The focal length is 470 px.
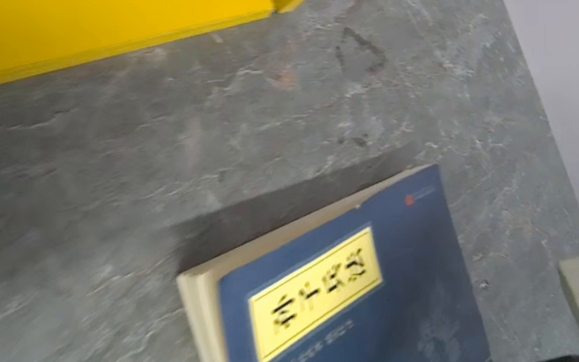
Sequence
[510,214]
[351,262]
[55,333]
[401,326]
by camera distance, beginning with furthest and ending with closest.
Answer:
1. [510,214]
2. [401,326]
3. [351,262]
4. [55,333]

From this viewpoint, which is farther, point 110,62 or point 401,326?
point 401,326

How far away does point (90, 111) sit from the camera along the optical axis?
209 mm

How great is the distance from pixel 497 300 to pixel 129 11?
315 mm

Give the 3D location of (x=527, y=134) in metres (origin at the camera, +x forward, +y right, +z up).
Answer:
(0.450, 0.214, 0.042)

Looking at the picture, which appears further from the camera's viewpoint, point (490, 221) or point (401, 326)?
point (490, 221)

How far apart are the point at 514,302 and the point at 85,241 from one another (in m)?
0.320

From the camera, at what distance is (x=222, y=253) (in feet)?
0.769

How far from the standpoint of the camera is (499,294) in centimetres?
37.2

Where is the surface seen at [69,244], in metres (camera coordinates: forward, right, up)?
(0.194, -0.094, -0.025)

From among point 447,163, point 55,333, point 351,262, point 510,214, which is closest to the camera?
point 55,333

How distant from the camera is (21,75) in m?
0.189

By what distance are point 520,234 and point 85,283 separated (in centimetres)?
34.4

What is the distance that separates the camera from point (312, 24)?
31.0 cm

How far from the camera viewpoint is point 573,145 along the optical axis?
483 millimetres

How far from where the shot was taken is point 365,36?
13.40 inches

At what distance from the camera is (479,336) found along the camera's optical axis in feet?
1.076

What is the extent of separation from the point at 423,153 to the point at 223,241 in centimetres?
17.8

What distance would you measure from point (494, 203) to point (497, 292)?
64mm

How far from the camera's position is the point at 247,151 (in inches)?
10.22

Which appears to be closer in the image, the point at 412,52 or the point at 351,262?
the point at 351,262

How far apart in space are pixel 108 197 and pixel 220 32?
0.112 m

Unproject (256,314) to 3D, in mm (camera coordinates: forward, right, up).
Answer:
(215, -16, -55)
